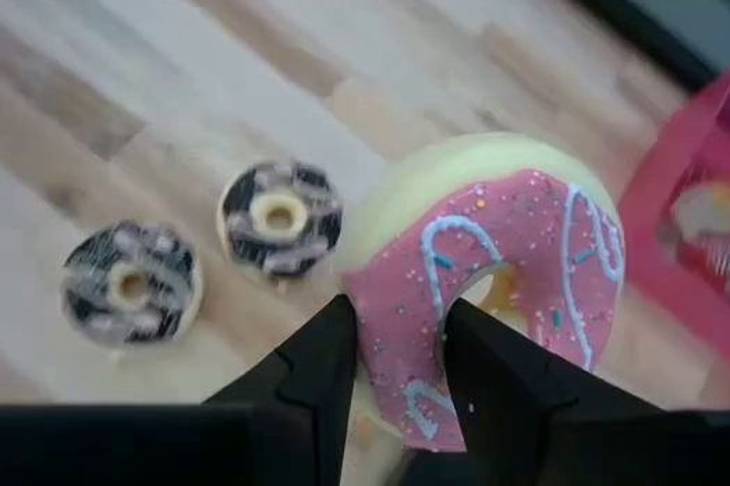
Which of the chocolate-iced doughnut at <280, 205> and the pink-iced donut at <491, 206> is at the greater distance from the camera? The chocolate-iced doughnut is deeper.
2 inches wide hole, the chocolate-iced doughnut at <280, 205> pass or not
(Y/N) N
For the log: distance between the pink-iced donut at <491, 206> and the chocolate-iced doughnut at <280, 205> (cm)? Estimated: 21.5 centimeters.
